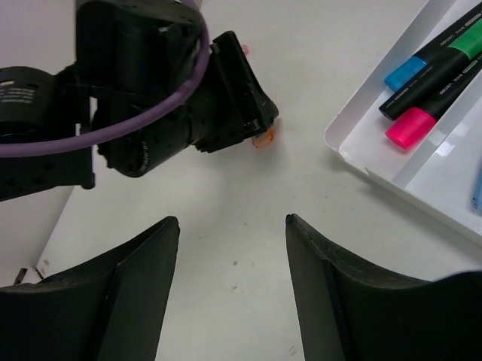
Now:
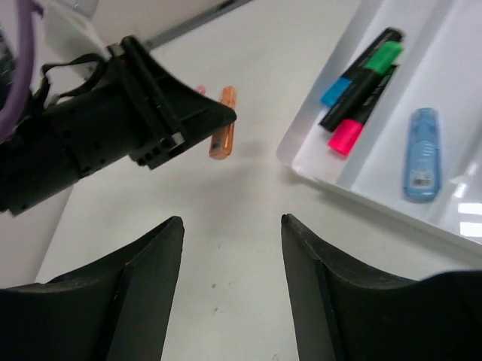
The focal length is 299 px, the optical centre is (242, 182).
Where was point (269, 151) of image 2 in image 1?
[314, 130]
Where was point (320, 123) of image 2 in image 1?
[380, 108]
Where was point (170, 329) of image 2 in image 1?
[186, 297]
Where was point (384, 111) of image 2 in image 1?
[464, 104]
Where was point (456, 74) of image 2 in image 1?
out of view
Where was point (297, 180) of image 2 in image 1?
[343, 168]
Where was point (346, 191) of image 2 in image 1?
[399, 189]
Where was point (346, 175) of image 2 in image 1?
[404, 172]
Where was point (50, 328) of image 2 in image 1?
on the gripper
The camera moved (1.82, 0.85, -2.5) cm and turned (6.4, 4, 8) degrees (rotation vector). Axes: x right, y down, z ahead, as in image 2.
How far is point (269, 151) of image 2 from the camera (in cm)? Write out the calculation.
Same point in image 1: (314, 130)
Lens distortion: small
Corrected for the turn = (314, 130) rotated by (-6.4, -4, -8) degrees = (286, 156)
Disparity in x = 286 - 269 = 17 px
Pixels from centre = 286 - 242 = 44 px
Depth = (focal length × move right - pixels from centre × move ahead) / disparity = (299 × 1.82 - 44 × (-2.5)) / 17 = (544.18 - (-110)) / 17 = 654.18 / 17 = 38.5 cm
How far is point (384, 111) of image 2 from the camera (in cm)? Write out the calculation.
Same point in image 1: (464, 104)
Lens distortion: small
Corrected for the turn = (464, 104) rotated by (-6.4, -4, -8) degrees = (418, 115)
Disparity in x = 418 - 384 = 34 px
Pixels from centre = 418 - 242 = 176 px
Depth = (focal length × move right - pixels from centre × move ahead) / disparity = (299 × 1.82 - 176 × (-2.5)) / 34 = (544.18 - (-440)) / 34 = 984.18 / 34 = 28.9 cm
